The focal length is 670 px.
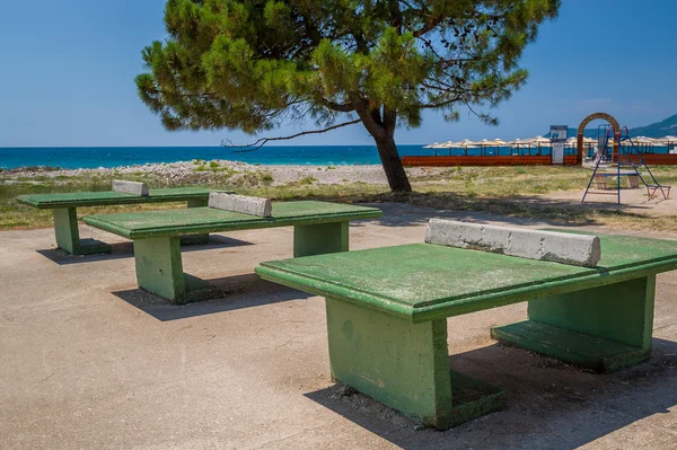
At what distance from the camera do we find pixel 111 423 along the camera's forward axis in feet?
11.0

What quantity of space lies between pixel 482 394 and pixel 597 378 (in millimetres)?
877

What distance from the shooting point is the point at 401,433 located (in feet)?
10.4

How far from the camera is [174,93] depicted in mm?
13867

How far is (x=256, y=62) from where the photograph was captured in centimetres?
1233

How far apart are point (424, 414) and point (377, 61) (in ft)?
29.6

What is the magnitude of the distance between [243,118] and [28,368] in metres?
10.6

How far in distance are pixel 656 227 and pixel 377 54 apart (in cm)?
521

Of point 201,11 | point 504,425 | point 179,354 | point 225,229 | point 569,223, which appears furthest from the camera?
point 201,11

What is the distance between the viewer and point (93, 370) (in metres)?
4.16

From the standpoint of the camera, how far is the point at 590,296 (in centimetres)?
433

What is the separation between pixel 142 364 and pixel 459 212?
8.59m

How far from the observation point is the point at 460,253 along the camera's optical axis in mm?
4188

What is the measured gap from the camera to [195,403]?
3590 millimetres

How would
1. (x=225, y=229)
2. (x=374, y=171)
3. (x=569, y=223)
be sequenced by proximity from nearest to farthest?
(x=225, y=229) < (x=569, y=223) < (x=374, y=171)

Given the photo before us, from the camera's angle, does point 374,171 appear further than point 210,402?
Yes

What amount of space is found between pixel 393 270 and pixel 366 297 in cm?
63

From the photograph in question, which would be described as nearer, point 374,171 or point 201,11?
point 201,11

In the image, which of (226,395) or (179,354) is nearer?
(226,395)

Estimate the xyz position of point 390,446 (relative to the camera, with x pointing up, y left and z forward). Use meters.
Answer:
(-1.01, -0.24, 3.04)

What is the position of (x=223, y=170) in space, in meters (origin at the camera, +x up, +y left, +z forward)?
(2.42, 5.12, 29.91)

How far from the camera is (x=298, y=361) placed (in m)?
4.25

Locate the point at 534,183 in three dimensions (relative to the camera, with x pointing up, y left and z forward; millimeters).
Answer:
(1210, -5672, 19375)
